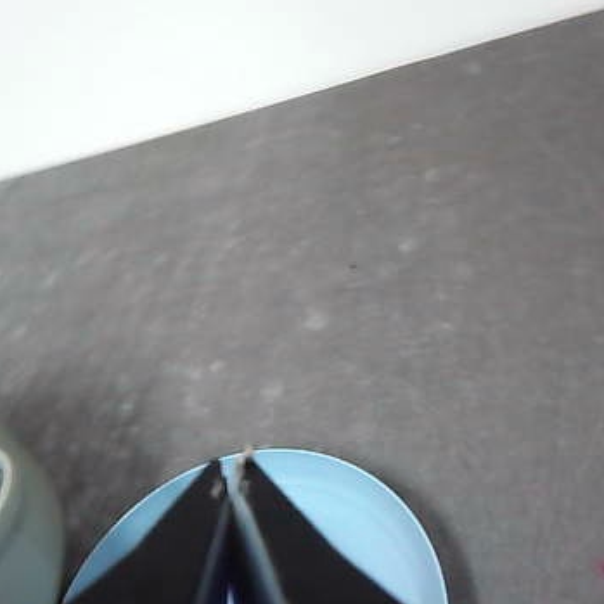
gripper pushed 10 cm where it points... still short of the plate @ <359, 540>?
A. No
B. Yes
B. Yes
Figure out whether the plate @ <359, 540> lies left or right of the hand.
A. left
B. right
B. right
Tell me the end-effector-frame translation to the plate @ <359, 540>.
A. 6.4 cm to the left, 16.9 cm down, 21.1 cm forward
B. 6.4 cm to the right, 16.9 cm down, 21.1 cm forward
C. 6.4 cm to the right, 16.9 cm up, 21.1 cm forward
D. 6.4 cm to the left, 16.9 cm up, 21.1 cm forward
B. 6.4 cm to the right, 16.9 cm down, 21.1 cm forward
